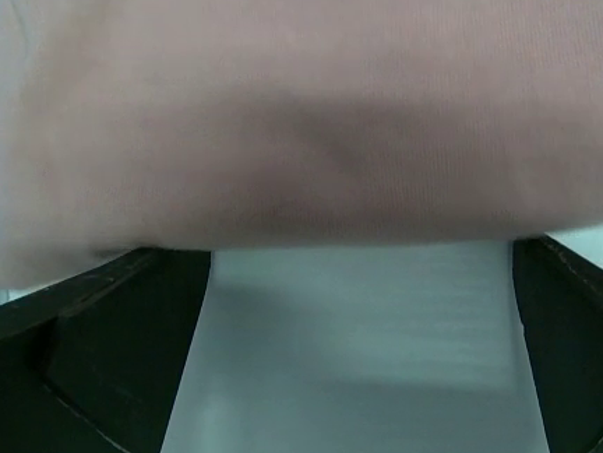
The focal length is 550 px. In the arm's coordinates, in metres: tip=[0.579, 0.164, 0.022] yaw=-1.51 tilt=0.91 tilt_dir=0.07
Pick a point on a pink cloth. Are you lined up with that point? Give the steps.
Pink cloth: at (281, 39)
Where the gripper would land if it went straight down: (357, 238)
Error right in the picture ≈ -0.018 m
Error up in the picture ≈ 0.050 m
Picture right, in the arm's axes = (cos(yaw), sin(yaw)) = (cos(-1.51), sin(-1.51)) = (0.061, -0.998)
Picture up, in the arm's axes = (-sin(yaw), cos(yaw)) = (0.998, 0.061)
Move = error right · picture right + error up · picture up = -0.018 · (0.061, -0.998) + 0.050 · (0.998, 0.061) = (0.049, 0.021) m
Goal = tip + move = (0.579, 0.164) + (0.049, 0.021) = (0.628, 0.185) m
Length of the move = √(0.049² + 0.021²) = 0.053 m
Lined up (within 0.02 m)? 0.053 ≥ 0.02, so no
